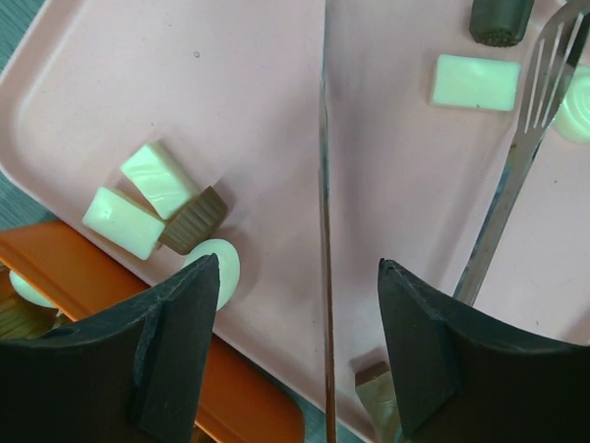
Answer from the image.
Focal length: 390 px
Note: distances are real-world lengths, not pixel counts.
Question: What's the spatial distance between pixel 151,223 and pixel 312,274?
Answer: 8.2 centimeters

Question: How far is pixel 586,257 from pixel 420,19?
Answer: 14.3 centimeters

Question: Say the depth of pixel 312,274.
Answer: 19.8 centimeters

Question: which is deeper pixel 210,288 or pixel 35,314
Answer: pixel 35,314

